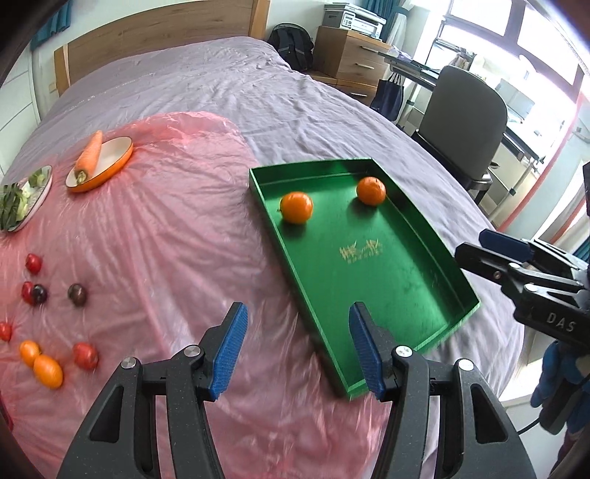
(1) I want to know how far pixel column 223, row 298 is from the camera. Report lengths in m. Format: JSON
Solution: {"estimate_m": 0.211}
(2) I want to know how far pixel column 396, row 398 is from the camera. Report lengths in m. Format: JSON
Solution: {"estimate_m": 0.059}
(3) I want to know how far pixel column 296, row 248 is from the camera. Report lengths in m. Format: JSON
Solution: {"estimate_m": 0.266}
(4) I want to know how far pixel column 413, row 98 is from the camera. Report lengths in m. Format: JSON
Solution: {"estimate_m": 1.356}
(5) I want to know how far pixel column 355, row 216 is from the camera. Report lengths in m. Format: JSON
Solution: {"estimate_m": 0.314}
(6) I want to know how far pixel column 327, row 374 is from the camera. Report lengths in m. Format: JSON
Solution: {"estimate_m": 0.183}
